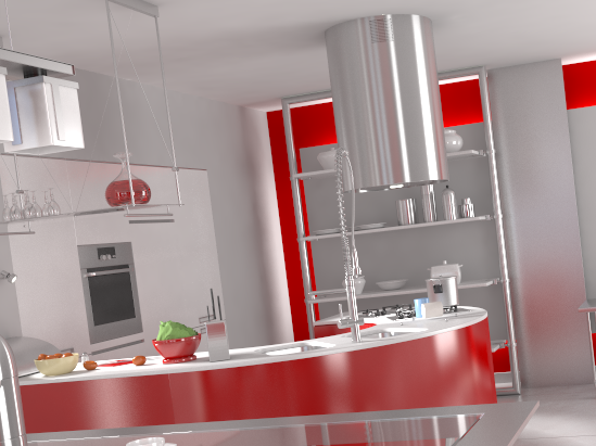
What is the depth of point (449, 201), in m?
7.45
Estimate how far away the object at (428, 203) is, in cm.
760.0
